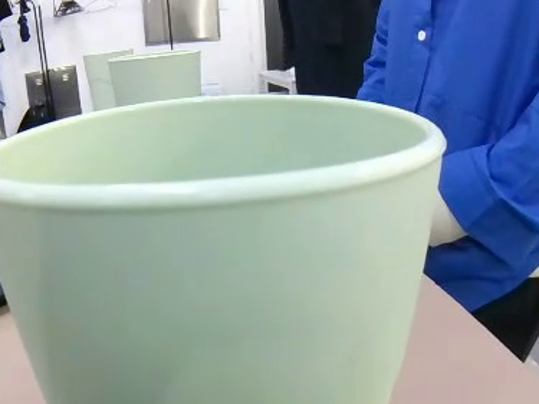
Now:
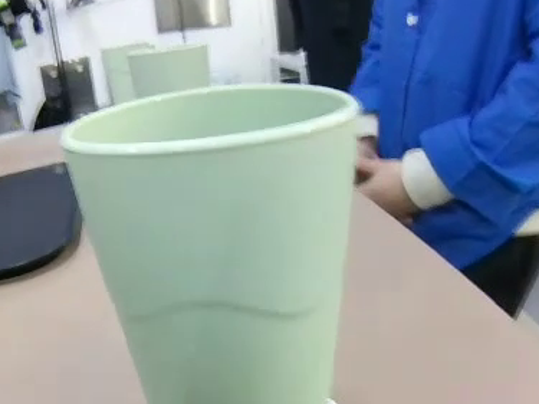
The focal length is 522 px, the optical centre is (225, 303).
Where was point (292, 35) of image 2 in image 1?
[281, 51]
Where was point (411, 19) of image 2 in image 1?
[422, 34]
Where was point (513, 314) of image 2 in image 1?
[524, 357]
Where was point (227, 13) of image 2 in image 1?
[217, 26]
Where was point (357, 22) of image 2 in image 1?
[350, 39]
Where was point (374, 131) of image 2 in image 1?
hidden
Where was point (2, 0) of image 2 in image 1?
out of view
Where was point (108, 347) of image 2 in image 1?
out of view
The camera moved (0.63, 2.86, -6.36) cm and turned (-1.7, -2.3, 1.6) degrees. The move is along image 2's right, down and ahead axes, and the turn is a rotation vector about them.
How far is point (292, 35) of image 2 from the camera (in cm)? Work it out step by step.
Match in image 1: (281, 51)
Lens distortion: too large to triangulate
Estimated depth ~ 396.5 cm
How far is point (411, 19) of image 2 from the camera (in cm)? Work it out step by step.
Match in image 1: (422, 34)
Lens distortion: too large to triangulate
Estimated depth ~ 58.7 cm
